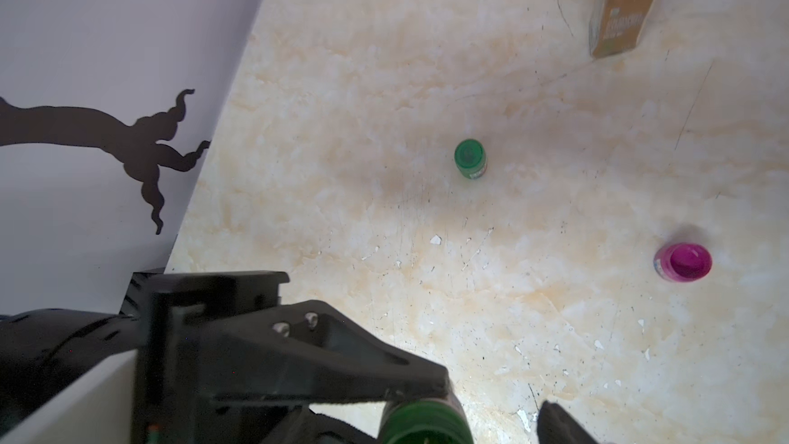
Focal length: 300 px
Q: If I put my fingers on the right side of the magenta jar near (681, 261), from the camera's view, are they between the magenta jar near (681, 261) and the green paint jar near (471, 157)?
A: no
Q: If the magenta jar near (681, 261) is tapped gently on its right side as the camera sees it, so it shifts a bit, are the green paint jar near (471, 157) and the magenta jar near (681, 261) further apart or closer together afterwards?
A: closer together
